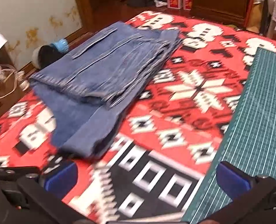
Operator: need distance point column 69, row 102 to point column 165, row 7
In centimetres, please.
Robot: 193.6 centimetres
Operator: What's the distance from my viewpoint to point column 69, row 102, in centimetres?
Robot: 31.1 centimetres
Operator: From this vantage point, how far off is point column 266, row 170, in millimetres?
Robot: 211 millimetres
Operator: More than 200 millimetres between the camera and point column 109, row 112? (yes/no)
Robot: yes
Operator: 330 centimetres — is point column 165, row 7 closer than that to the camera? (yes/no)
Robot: yes
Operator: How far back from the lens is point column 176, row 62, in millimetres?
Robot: 375 millimetres
